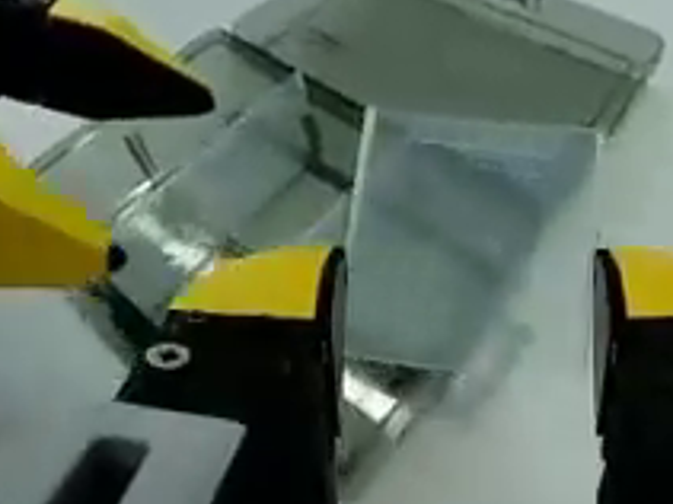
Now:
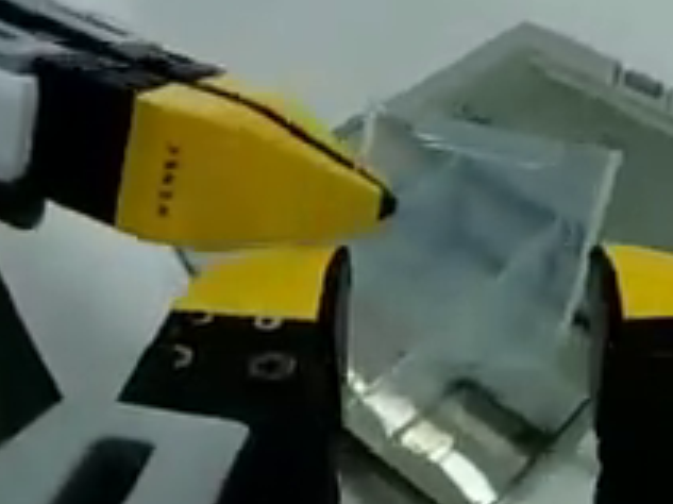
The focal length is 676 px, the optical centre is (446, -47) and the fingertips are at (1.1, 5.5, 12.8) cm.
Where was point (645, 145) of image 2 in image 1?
[513, 53]
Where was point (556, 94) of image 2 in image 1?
[414, 5]
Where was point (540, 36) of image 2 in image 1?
out of view
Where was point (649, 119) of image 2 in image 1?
[516, 26]
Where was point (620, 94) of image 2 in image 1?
[485, 1]
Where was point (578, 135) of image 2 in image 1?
[439, 47]
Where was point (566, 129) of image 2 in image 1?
[424, 41]
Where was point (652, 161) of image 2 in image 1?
[520, 69]
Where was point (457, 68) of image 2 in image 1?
out of view
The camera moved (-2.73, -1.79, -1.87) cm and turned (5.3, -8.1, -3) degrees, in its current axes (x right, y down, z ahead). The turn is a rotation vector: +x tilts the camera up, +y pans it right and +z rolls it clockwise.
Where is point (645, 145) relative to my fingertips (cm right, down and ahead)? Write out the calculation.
Match in image 1: (513, 53)
Lens distortion: too large to triangulate
Estimated depth ≈ 31.7 cm
Right of the camera ≈ 9.9 cm
Down from the camera ≈ 9.6 cm
Offset = (right, down, depth) − fingertips = (9.9, 9.6, 31.7) − (1.1, 5.5, 12.8) = (8.8, 4.1, 18.9) cm
Between the fingers? no
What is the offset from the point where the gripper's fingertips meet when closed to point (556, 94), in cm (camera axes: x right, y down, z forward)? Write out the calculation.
Match in image 1: (414, 5)
Lens distortion: small
Without the rotation = (414, 5) rotated by (-5.3, 8.1, 3) degrees = (506, 70)
Disparity in x = 506 − 556 = -50 px
Pixels from centre = 506 − 446 = 60 px
Depth = (focal length × move right − pixels from centre × move ahead) / disparity = (676 × (-2.73) − 60 × (-1.87)) / (-50) = (-1845.48 − (-112.2)) / (-50) = -1733.28 / (-50) = 34.7 cm
Right of the camera ≈ 5.8 cm
Down from the camera ≈ 7.5 cm
Offset = (right, down, depth) − fingertips = (5.8, 7.5, 34.7) − (1.1, 5.5, 12.8) = (4.7, 2.0, 21.9) cm
Between the fingers? no
